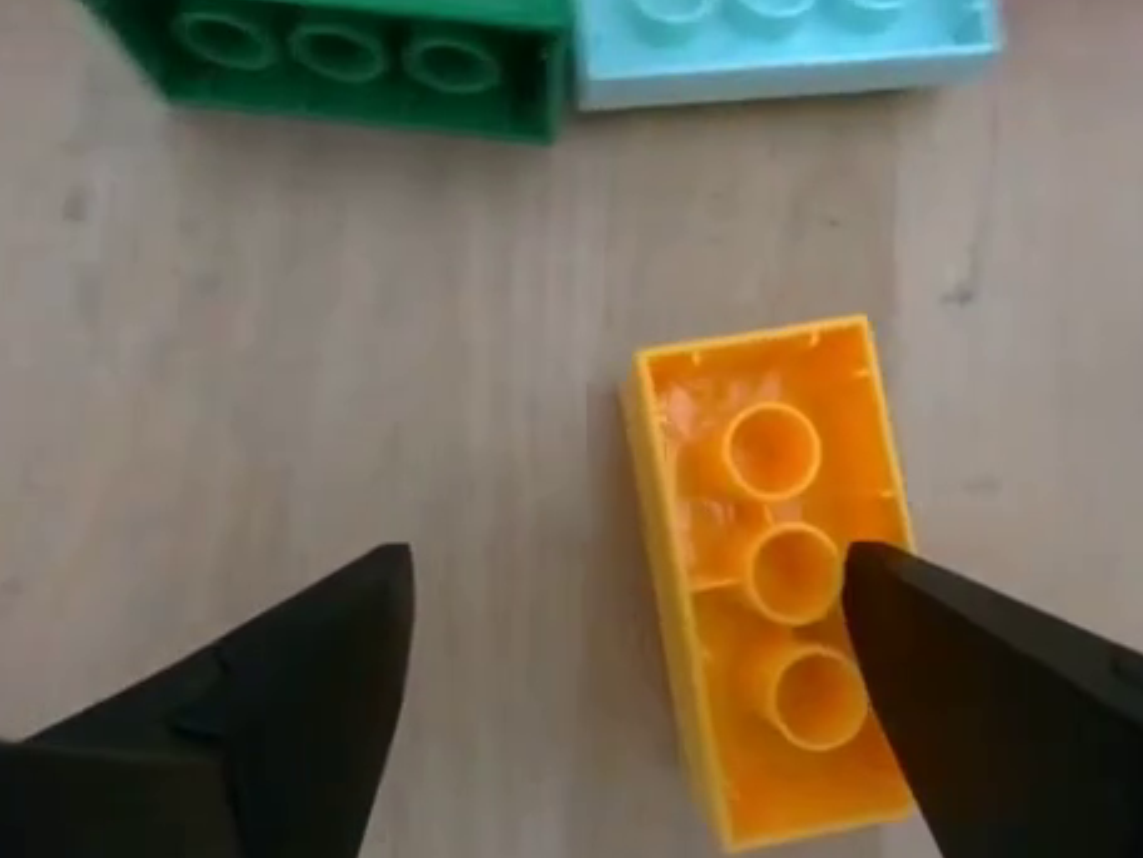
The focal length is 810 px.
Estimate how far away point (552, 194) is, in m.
0.130
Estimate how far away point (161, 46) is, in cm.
11.6
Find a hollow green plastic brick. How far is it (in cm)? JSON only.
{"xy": [399, 53], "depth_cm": 11.7}
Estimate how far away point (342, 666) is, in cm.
7.7
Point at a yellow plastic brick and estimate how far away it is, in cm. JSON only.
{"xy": [755, 407], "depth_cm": 10.8}
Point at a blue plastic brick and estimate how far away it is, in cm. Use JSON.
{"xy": [688, 41], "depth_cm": 12.2}
